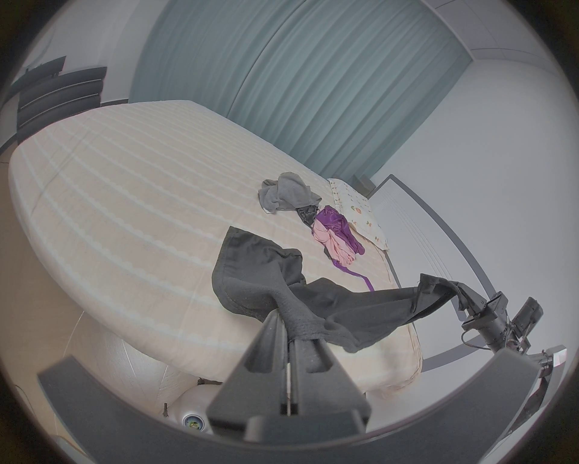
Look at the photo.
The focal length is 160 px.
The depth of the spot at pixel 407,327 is 58.5cm.
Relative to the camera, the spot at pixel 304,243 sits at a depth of 56.9cm.
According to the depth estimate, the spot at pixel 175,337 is 19.6cm from the camera.
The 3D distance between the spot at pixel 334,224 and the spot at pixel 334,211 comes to 7.2cm.
